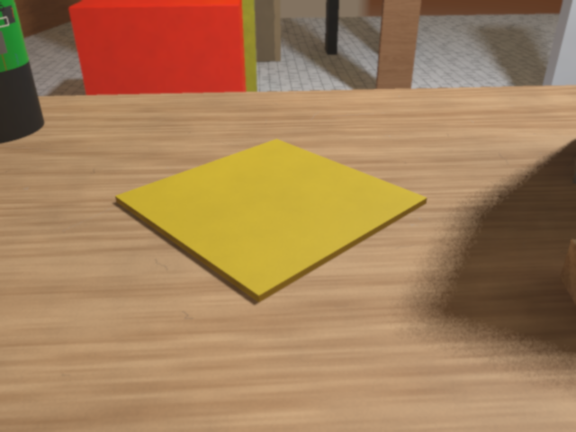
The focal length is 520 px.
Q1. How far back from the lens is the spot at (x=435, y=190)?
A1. 25.0 cm or so.

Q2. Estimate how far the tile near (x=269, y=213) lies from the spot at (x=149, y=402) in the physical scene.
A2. ~10.2 cm

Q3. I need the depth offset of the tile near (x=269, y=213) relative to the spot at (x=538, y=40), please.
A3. Looks like -339.9 cm.

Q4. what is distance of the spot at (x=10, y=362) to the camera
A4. 15.5 cm or so.

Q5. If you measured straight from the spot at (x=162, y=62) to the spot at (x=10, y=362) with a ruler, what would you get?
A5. Looks like 190.9 cm.

